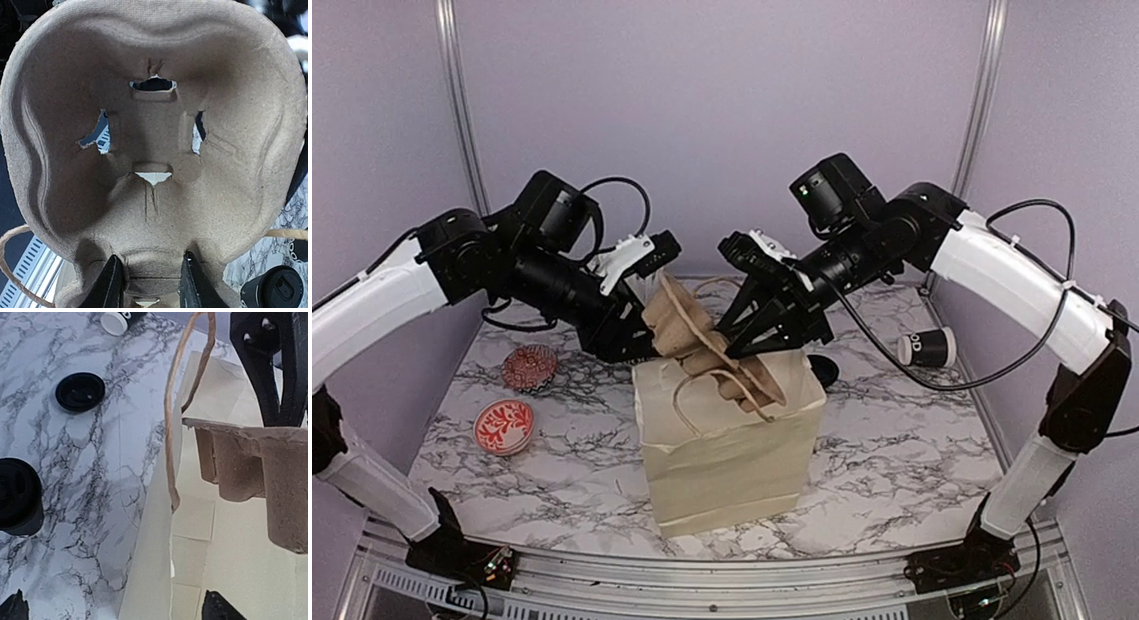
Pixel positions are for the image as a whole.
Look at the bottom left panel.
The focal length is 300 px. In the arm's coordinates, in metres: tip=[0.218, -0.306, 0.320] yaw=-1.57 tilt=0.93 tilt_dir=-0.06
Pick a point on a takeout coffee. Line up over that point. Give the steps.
Takeout coffee: at (6, 496)
Going straight down, the gripper lands at: (96, 605)
Offset right in the image ~ -0.105 m
Offset up in the image ~ 0.113 m
Image right, in the arm's axes = (cos(yaw), sin(yaw)) = (cos(-1.57), sin(-1.57)) = (0.001, -1.000)
Image up, in the arm's axes = (-sin(yaw), cos(yaw)) = (1.000, 0.001)
Move = offset right * image right + offset up * image up = -0.105 * (0.001, -1.000) + 0.113 * (1.000, 0.001) = (0.113, 0.105) m
New position = tip + move = (0.218, -0.306) + (0.113, 0.105) = (0.331, -0.201) m
Distance to move = sqrt(0.113**2 + 0.105**2) = 0.154 m
Lined up already (within 0.02 m)? 0.154 >= 0.02, so no
